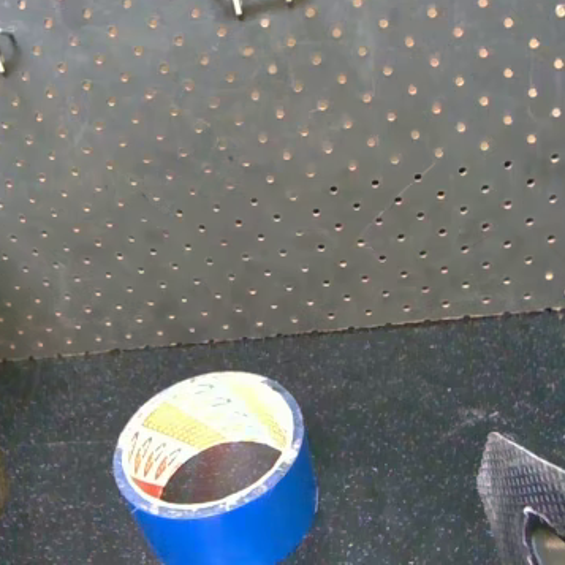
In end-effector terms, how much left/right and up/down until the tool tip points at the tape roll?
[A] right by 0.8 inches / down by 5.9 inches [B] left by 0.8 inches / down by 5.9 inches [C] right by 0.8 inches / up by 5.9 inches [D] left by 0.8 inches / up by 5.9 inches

[B]

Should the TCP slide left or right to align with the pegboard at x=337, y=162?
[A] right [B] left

[A]

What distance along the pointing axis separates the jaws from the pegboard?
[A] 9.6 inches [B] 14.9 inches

[A]

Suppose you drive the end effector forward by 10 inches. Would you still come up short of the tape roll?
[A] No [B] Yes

[A]

